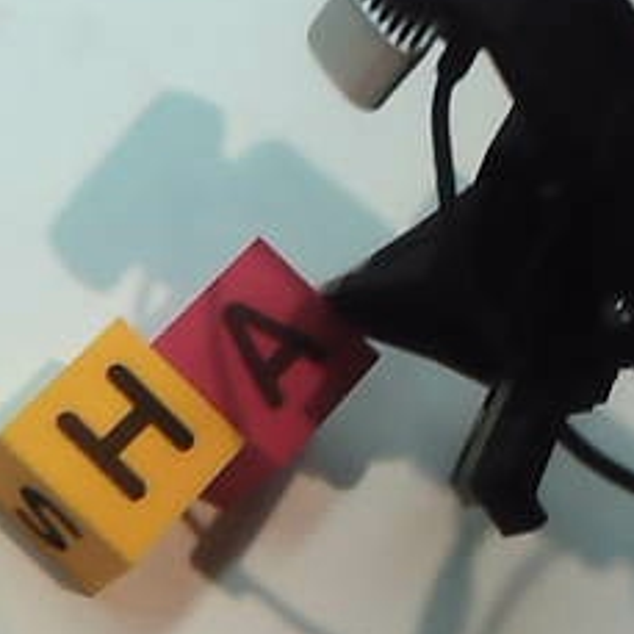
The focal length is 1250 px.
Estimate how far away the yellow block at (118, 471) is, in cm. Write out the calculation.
True size ≈ 4.8 cm
Opposite edges: (41, 394), (170, 523)
Size in pixels = √((170 − 41)² + (523 − 394)²) = 182 px
Distance from the camera = focal length × true size ÷ size in pixels = 1250 × 4.8 ÷ 182 = 33.0 cm
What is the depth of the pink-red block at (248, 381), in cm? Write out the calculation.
True size ≈ 5.0 cm
Opposite edges: (181, 314), (306, 439)
Size in pixels = √((306 − 181)² + (439 − 314)²) = 177 px
Distance from the camera = focal length × true size ÷ size in pixels = 1250 × 5.0 ÷ 177 = 35.3 cm
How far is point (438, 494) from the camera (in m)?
0.420
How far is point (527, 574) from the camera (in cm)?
42.2
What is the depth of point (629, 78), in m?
0.290
